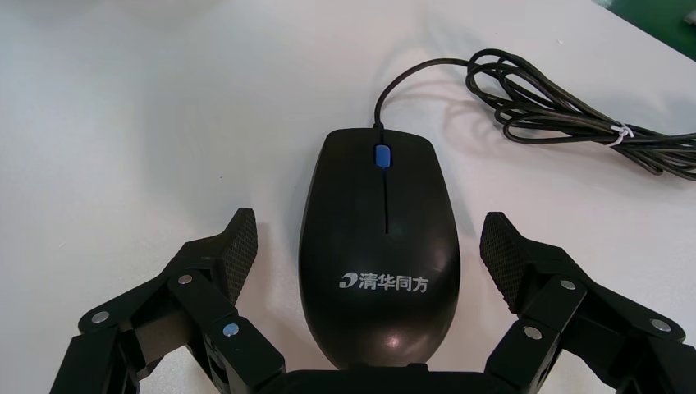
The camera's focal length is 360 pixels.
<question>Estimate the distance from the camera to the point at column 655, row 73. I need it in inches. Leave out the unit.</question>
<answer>9.5</answer>
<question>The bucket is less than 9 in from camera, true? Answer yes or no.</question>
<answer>No bucket in this image.</answer>
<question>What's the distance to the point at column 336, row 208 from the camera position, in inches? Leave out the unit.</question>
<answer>5.4</answer>
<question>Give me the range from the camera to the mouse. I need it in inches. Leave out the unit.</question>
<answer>5.0</answer>
